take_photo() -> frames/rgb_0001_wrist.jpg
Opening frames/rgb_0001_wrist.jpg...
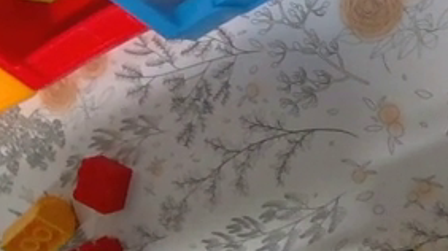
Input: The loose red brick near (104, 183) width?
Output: 39mm
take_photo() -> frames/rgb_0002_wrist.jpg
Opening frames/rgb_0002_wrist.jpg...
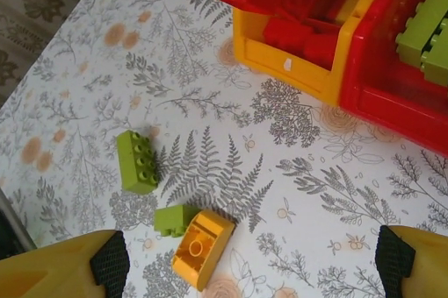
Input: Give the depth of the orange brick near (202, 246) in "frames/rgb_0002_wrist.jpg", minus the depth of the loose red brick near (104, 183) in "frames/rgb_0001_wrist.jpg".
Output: -146mm
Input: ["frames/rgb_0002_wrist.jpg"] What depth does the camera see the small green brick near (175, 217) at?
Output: 302mm
